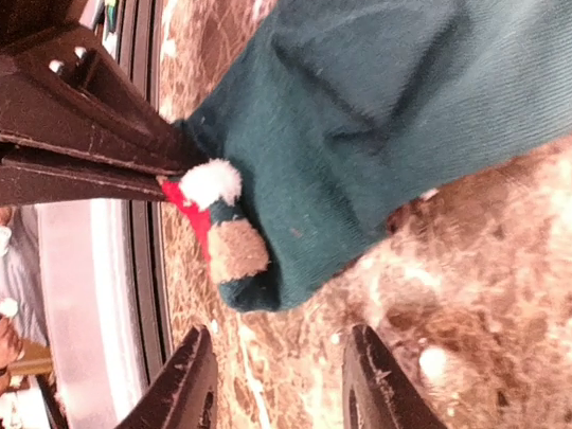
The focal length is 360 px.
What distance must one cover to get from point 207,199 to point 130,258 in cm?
12.8

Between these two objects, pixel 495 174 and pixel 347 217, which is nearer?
pixel 495 174

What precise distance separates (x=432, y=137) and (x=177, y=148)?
8.5 centimetres

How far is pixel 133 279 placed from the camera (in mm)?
212

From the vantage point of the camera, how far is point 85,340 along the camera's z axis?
0.308 m

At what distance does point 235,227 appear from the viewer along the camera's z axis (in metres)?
0.107

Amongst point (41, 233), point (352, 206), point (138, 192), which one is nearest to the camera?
point (352, 206)

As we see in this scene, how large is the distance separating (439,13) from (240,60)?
74 millimetres

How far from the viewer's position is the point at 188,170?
0.120 metres

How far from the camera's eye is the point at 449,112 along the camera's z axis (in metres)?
0.071

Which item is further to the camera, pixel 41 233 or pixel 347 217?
pixel 41 233

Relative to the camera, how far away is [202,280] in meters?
0.152

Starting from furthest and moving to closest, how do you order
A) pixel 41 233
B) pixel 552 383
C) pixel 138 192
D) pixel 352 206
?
pixel 41 233 → pixel 138 192 → pixel 352 206 → pixel 552 383

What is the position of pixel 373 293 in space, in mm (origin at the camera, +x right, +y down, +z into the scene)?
(23, 21, 93)

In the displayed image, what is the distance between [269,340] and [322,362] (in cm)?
2.4

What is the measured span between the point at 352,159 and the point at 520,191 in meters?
0.041

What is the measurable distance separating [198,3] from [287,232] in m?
0.131

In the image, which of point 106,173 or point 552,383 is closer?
point 552,383

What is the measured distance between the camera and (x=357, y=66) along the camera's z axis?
84 mm

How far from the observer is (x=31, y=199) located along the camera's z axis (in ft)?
0.315

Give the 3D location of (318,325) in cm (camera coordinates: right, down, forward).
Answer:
(1.0, 3.4, 10.7)

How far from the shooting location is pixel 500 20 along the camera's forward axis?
0.062m

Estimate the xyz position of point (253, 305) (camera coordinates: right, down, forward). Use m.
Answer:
(-0.010, 0.027, 0.105)
